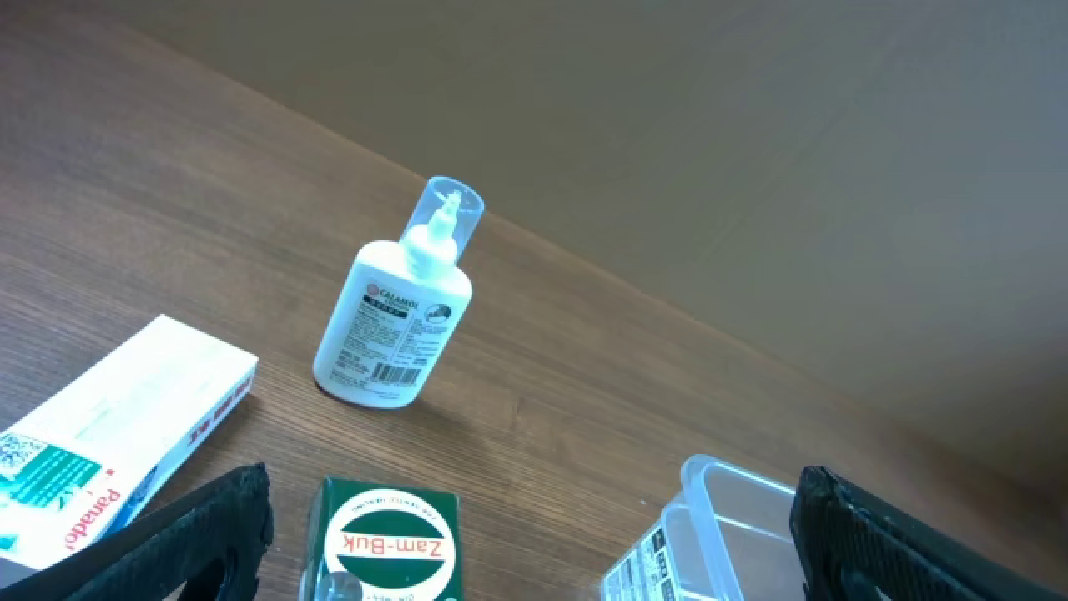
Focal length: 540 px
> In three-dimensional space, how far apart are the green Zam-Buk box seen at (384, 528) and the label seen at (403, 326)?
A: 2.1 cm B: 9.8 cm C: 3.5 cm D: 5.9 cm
B
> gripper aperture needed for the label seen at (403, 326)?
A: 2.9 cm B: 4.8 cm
B
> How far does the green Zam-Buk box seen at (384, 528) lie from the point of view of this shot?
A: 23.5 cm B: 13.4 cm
A
